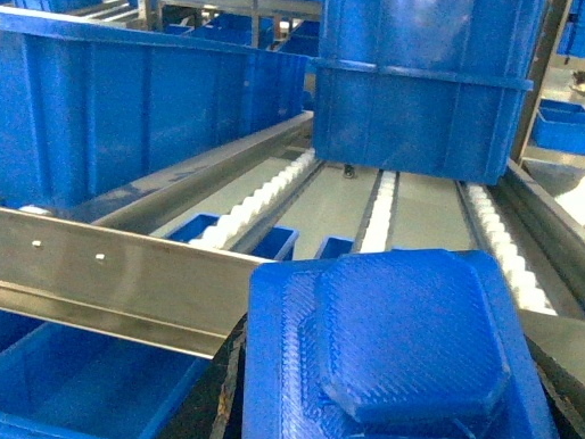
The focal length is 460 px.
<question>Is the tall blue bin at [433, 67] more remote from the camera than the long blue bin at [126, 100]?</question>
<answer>yes</answer>
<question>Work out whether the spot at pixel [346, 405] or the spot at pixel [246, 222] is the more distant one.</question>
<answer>the spot at pixel [246, 222]</answer>
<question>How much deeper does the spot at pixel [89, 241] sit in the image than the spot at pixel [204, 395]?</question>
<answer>312 mm</answer>
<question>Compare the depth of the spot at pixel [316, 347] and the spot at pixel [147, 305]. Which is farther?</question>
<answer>the spot at pixel [147, 305]</answer>
